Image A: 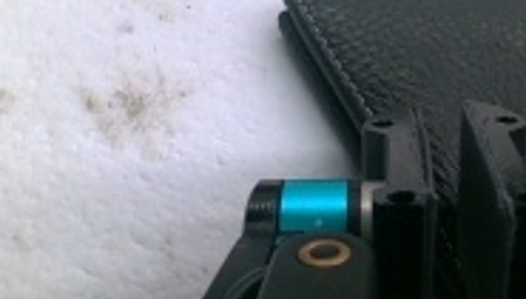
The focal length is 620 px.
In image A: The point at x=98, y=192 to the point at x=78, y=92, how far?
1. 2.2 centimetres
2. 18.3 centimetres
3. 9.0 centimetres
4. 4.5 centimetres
1
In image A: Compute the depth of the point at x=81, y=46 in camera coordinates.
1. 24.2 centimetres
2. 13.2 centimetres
2
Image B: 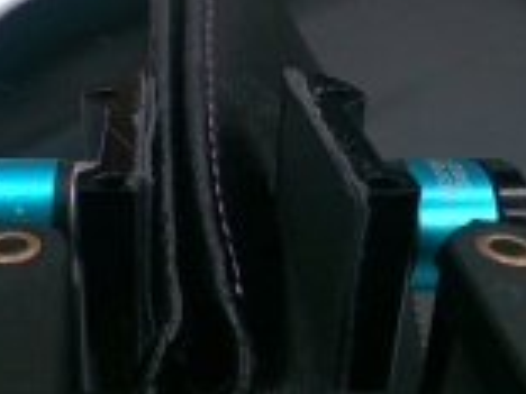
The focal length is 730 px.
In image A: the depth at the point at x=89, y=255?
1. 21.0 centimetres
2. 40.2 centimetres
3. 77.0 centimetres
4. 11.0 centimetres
4
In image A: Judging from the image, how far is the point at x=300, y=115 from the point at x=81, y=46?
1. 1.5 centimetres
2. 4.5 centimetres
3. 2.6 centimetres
2
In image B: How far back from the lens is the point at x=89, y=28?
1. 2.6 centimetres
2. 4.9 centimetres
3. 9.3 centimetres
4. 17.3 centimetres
4
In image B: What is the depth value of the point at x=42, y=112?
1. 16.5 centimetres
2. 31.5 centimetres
1
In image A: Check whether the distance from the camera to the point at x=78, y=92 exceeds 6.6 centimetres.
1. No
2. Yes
2
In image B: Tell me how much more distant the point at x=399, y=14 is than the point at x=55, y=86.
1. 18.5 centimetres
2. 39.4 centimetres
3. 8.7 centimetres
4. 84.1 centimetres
3
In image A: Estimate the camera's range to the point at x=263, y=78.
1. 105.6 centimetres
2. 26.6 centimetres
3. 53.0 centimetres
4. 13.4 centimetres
4
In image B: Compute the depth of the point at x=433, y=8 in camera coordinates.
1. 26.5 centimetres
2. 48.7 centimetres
1
